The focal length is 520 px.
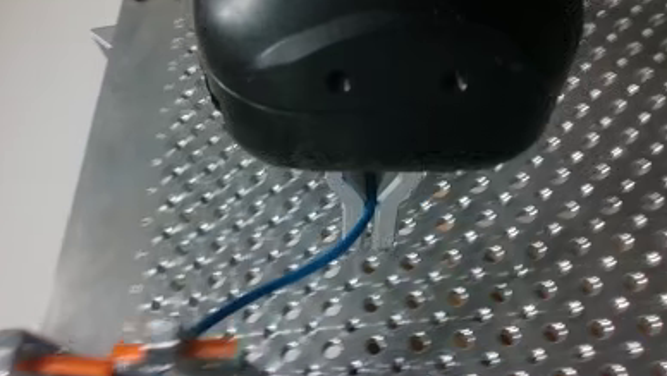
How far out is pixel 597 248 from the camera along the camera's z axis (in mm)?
251

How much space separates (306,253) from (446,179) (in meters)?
0.085

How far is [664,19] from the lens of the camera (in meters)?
0.317

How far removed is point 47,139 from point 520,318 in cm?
31.4

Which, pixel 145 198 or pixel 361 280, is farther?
pixel 145 198

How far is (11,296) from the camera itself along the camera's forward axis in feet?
0.952

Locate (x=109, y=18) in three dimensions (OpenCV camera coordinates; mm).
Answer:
(-183, -139, 431)

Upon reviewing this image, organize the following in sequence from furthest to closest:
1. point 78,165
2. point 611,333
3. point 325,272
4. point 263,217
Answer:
1. point 78,165
2. point 263,217
3. point 325,272
4. point 611,333

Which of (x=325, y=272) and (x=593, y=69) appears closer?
(x=325, y=272)

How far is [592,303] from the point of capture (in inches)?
9.39

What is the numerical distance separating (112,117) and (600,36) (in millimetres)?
307

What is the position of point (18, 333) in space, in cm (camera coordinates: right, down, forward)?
(-5.3, 2.5, 8.7)

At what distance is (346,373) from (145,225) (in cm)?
14.2

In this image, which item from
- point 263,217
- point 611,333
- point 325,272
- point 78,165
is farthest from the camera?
point 78,165

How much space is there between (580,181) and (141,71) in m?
0.283

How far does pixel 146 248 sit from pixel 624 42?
0.300 meters

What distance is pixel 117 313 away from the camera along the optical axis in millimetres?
270

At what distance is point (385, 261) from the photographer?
0.862 ft

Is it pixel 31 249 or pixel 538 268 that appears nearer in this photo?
pixel 538 268

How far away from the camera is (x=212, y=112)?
0.332 metres

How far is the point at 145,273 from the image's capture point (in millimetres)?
279

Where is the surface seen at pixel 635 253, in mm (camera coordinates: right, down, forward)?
(142, 31, 247)

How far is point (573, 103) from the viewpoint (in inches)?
11.61
